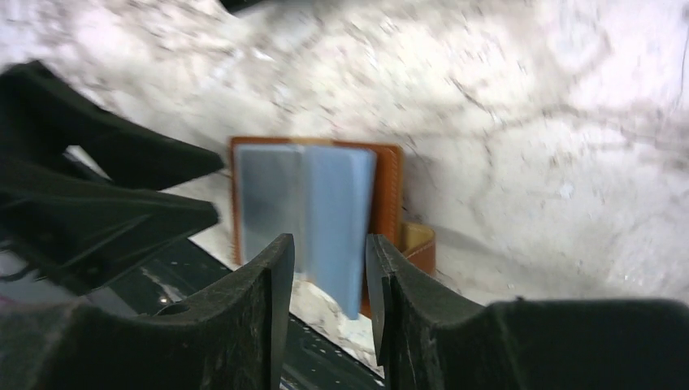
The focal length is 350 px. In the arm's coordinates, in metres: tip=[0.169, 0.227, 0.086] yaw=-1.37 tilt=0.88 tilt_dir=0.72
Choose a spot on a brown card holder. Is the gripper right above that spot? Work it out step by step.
Brown card holder: at (412, 236)
Going straight down, the gripper lands at: (377, 220)
Gap right in the image ~ 0.013 m
Gap up in the image ~ -0.011 m
Image right, in the arm's axes = (cos(yaw), sin(yaw)) = (cos(-1.37), sin(-1.37)) = (0.199, -0.980)
Image up, in the arm's axes = (-sin(yaw), cos(yaw)) = (0.980, 0.199)
Move = gap right * image right + gap up * image up = 0.013 * (0.199, -0.980) + (-0.011) * (0.980, 0.199) = (-0.008, -0.015) m
Target = tip + move = (0.169, 0.227) + (-0.008, -0.015) = (0.161, 0.212) m
Distance to move = sqrt((-0.008)**2 + (-0.015)**2) = 0.017 m
Lined up (within 0.02 m)? 0.017 < 0.02, so yes
